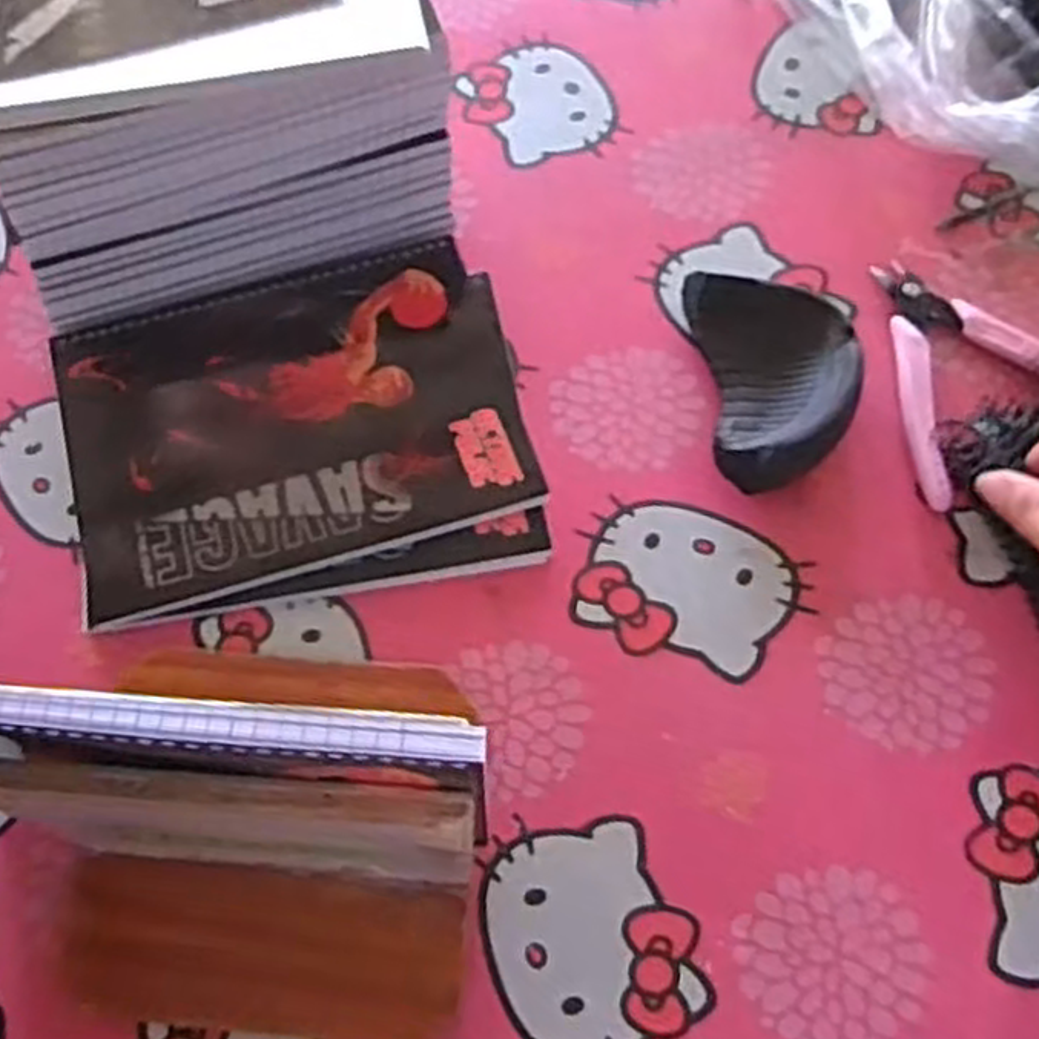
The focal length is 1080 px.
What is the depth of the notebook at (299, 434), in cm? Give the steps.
Endpoints: (72, 497), (516, 380)
True size ~ 20.8 cm
Size in pixels = sqrt((516 - 72)**2 + (497 - 380)**2) = 459 px
Distance from the camera = focal length * true size / size in pixels = 1080 * 20.8 / 459 = 48.9 cm
